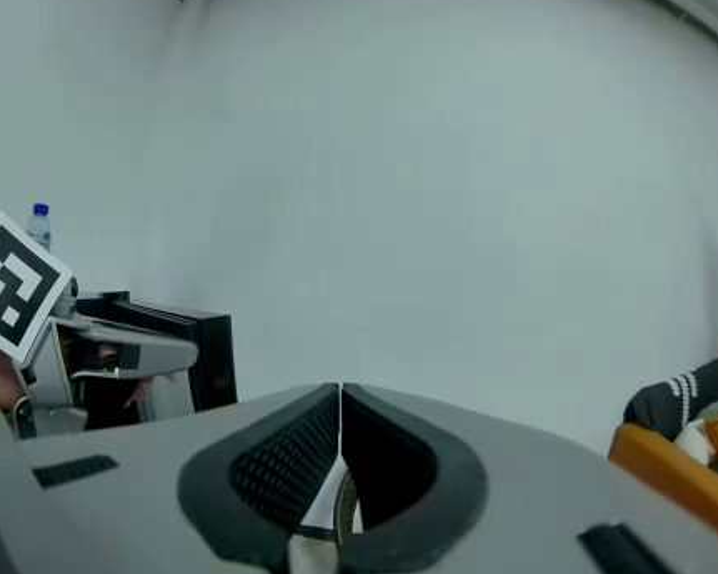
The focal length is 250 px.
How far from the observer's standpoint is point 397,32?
626 mm

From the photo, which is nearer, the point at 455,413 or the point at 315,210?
the point at 455,413

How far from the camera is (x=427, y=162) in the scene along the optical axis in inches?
25.64

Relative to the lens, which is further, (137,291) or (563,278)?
(137,291)

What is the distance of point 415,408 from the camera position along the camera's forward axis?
0.089m

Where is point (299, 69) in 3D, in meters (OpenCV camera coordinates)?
(-0.204, -0.761, 0.682)

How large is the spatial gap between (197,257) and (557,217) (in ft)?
3.758

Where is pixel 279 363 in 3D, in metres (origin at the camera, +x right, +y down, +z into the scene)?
(-0.246, 0.242, 0.751)

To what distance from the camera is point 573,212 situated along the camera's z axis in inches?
23.50

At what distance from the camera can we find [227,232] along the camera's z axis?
749mm

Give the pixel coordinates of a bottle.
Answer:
[40, 227]

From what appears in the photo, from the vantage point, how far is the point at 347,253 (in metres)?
0.699

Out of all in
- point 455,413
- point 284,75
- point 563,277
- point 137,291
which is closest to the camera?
point 455,413

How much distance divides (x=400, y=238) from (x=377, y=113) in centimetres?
39.5

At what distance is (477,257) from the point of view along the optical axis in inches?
25.57

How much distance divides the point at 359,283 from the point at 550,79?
0.949m

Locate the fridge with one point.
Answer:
[212,358]

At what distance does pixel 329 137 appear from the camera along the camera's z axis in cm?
68.6

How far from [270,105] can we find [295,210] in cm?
40.4
